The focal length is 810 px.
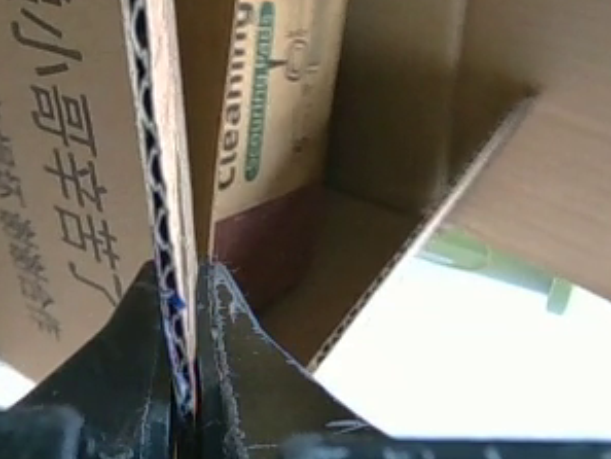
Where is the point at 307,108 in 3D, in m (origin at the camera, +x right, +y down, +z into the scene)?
(0.000, -0.038, 0.256)

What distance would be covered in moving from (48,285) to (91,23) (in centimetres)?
8.5

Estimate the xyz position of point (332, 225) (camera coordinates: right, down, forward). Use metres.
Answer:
(0.009, -0.002, 0.298)

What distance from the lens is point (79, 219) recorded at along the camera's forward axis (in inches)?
6.32

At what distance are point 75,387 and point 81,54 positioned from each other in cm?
6.3

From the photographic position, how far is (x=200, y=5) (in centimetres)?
17.7

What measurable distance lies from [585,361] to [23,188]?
0.523m

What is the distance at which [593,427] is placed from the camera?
0.610 metres

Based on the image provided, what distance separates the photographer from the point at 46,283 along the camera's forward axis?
0.189m

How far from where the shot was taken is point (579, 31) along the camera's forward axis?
24.4cm

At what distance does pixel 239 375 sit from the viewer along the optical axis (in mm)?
93

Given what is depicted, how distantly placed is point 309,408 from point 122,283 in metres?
0.089

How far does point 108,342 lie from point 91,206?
5.9 centimetres

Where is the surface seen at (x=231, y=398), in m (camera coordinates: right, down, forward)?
(-0.008, 0.018, 0.086)

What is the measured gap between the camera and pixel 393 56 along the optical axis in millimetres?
275

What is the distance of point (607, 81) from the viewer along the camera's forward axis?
250mm

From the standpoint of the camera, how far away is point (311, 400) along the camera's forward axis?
87 mm
